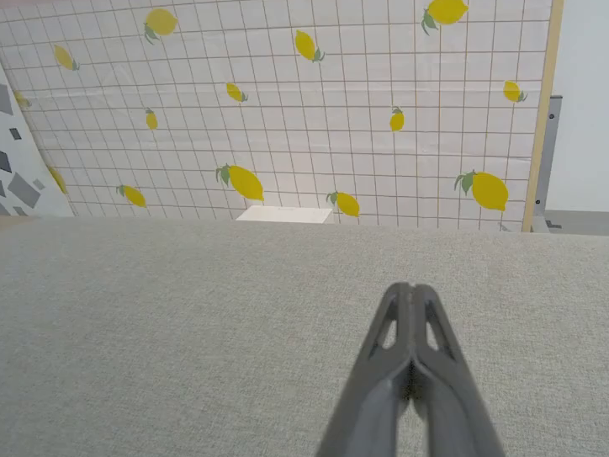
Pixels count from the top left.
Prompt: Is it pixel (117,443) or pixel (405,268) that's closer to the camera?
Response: Pixel (117,443).

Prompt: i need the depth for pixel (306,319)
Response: 322 mm.

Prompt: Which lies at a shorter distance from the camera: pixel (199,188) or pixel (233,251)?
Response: Pixel (233,251).

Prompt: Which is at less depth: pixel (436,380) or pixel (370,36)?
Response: Pixel (436,380).

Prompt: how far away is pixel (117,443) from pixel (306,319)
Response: 138 mm.

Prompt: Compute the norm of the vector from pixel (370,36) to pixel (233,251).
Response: 586 mm.

